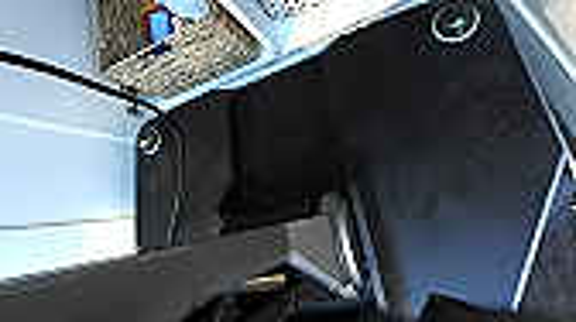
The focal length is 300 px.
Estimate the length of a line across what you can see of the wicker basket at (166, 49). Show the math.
Physical size ≈ 36.3 cm
Edges: (101, 49), (255, 49)
Size in pixels = 255 - 101 = 154 px
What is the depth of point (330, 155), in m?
0.465
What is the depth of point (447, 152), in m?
0.368
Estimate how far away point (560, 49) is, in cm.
42.9
